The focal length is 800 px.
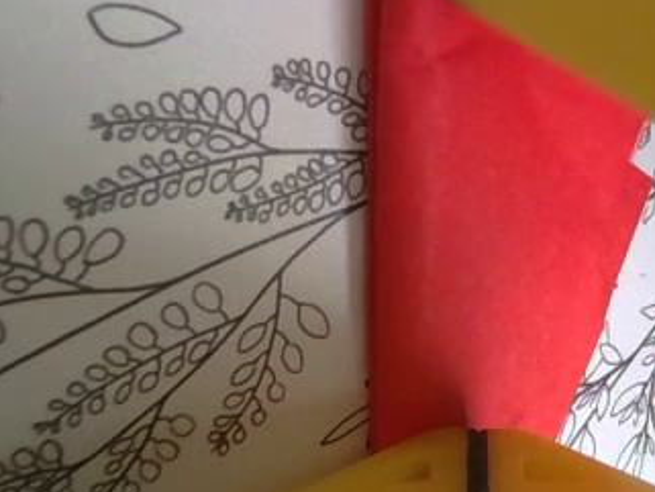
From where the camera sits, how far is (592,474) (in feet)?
0.250

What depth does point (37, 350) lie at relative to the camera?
69 millimetres

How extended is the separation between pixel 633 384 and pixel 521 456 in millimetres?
40

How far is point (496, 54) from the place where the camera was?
3.22 inches

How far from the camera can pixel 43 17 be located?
6.2cm

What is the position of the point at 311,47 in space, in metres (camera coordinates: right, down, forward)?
(-0.001, -0.018, 0.074)

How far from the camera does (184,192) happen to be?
0.072 meters

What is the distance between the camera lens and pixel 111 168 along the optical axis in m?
0.068

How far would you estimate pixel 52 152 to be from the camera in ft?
0.214

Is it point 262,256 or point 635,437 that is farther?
point 635,437

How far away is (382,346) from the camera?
3.39 inches

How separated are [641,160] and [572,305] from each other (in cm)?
2.2

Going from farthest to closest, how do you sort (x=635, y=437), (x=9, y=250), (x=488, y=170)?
(x=635, y=437) → (x=488, y=170) → (x=9, y=250)

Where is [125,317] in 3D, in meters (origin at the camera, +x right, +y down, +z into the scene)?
(-0.017, 0.006, 0.072)

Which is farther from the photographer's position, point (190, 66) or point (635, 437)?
point (635, 437)

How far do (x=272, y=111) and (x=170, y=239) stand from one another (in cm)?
1.4

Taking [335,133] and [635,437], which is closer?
[335,133]

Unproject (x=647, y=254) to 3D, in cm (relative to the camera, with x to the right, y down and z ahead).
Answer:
(4.6, 0.1, 10.8)

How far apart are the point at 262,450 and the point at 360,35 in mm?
42

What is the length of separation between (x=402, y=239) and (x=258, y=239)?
0.016 metres

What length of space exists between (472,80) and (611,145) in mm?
26

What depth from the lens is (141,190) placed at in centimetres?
7.0

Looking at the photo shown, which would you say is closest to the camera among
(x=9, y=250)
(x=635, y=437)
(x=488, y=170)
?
(x=9, y=250)
